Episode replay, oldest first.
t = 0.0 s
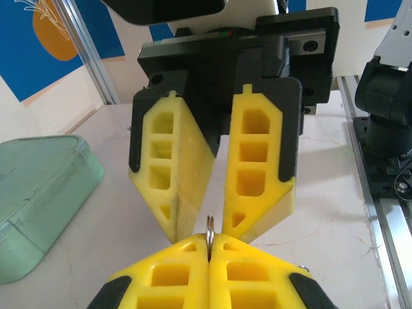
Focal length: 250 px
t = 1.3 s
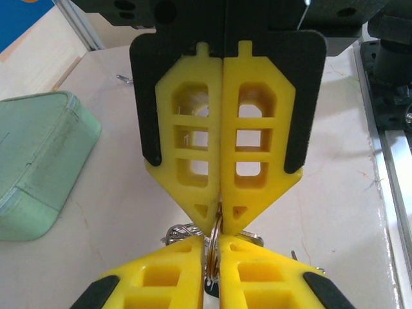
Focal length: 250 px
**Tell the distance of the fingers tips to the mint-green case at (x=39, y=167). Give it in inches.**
about 14.8 inches

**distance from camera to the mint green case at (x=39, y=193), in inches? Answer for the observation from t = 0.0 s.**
about 15.0 inches

